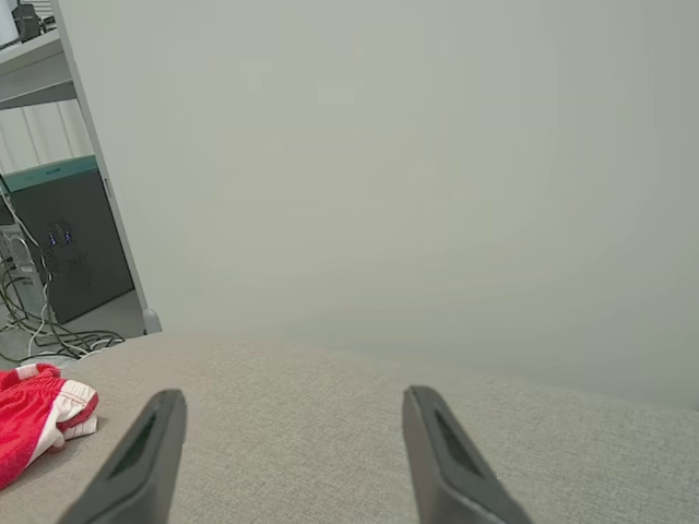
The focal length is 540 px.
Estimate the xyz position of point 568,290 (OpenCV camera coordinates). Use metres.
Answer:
(0.249, 0.036, 0.652)

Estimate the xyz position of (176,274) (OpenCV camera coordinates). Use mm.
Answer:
(-333, 23, 1021)

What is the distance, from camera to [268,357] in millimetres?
516

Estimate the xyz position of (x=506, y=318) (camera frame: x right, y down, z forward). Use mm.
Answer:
(195, 73, 701)

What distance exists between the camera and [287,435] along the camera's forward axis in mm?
359

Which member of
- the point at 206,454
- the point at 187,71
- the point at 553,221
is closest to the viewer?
the point at 206,454

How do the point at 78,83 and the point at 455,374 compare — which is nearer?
the point at 455,374

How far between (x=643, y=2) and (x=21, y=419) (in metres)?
0.636

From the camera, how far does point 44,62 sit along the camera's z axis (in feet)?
3.611

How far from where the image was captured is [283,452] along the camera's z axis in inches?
13.27

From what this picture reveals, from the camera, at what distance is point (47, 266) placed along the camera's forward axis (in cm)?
177.3

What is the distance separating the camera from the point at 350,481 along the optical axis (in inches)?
11.95

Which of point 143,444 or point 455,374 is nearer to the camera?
point 143,444

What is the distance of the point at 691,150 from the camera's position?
560 millimetres

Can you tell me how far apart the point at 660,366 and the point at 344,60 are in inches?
20.13

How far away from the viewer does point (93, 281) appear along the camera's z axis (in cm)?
197.5

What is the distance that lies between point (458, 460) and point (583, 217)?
23.14 inches

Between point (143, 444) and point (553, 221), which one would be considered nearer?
point (143, 444)

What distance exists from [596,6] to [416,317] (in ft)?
1.294

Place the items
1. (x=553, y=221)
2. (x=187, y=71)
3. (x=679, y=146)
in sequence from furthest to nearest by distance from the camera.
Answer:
(x=187, y=71), (x=553, y=221), (x=679, y=146)

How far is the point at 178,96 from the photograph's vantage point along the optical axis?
2.869 feet

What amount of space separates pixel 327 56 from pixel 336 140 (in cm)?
10.0

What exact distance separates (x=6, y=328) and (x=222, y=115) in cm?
160.4
